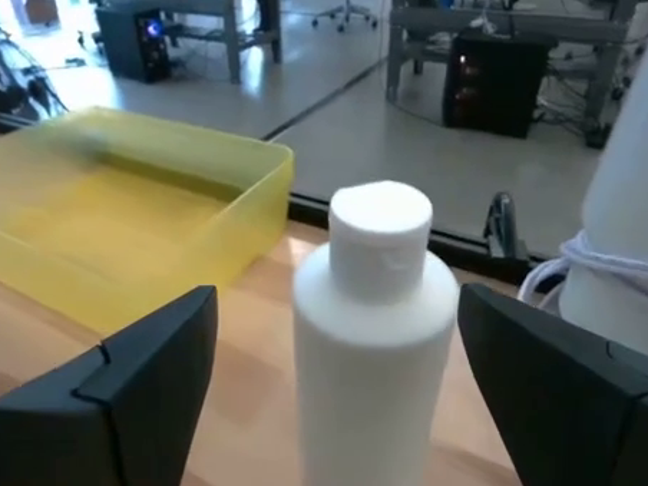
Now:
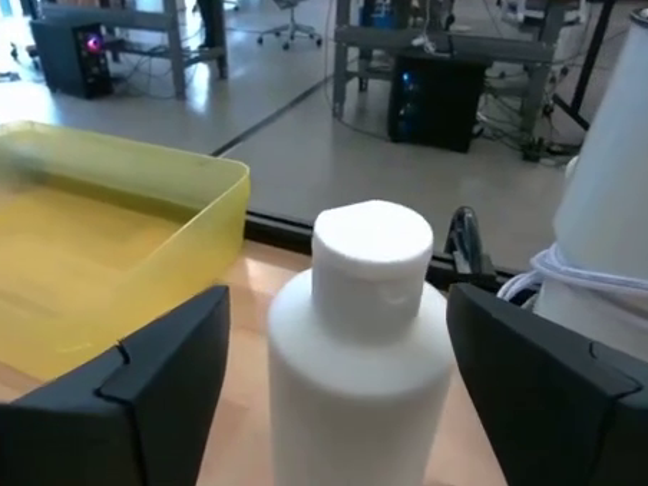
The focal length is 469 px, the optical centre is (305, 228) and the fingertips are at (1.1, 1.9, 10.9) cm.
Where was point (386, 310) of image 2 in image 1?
[391, 274]
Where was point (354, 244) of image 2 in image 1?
[363, 217]
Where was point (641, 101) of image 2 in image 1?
out of view
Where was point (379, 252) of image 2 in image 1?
[383, 224]
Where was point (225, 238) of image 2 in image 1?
[269, 217]
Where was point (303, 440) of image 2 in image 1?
[320, 386]
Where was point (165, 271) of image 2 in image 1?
[215, 246]
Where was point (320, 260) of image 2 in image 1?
[335, 231]
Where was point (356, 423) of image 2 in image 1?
[364, 369]
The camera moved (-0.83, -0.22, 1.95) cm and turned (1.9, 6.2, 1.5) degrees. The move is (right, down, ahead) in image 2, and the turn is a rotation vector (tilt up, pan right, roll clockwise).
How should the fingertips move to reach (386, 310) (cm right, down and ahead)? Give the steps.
Same point in image 1: (391, 274)
Lens distortion: small
Corrected for the turn = (391, 274) rotated by (-1.9, -6.2, -1.5) degrees = (341, 287)
Parallax in x = 341 − 386 = -45 px
Pixels from centre = 341 − 305 = 36 px
Depth = (focal length × move right − pixels from centre × move ahead) ÷ parallax = (469 × (-0.83) − 36 × 1.95) ÷ (-45) = (-389.27 − 70.2) ÷ (-45) = -459.47 ÷ (-45) = 10.2 cm
Right of the camera = (x − centre x) × depth ÷ focal length = (386 − 305) × 10.2 ÷ 469 = 1.8 cm
Down from the camera = (y − centre y) × depth ÷ focal length = (310 − 228) × 10.2 ÷ 469 = 1.8 cm
Offset = (right, down, depth) − fingertips = (1.8, 1.8, 10.2) − (1.1, 1.9, 10.9) = (0.7, -0.1, -0.7) cm
Would closing now pinch that exact spot? yes
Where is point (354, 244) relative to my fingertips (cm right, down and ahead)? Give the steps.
Same point in image 1: (363, 217)
Lens distortion: small
Corrected for the turn = (363, 217) rotated by (-1.9, -6.2, -1.5) degrees = (312, 232)
Parallax in x = 312 − 354 = -42 px
Pixels from centre = 312 − 305 = 7 px
Depth = (focal length × move right − pixels from centre × move ahead) ÷ parallax = (469 × (-0.83) − 7 × 1.95) ÷ (-42) = (-389.27 − 13.65) ÷ (-42) = -402.92 ÷ (-42) = 9.6 cm
Right of the camera = (x − centre x) × depth ÷ focal length = (354 − 305) × 9.6 ÷ 469 = 1.0 cm
Down from the camera = (y − centre y) × depth ÷ focal length = (244 − 228) × 9.6 ÷ 469 = 0.3 cm
Offset = (right, down, depth) − fingertips = (1.0, 0.3, 9.6) − (1.1, 1.9, 10.9) = (-0.1, -1.6, -1.3) cm
Would closing now pinch that exact spot? no
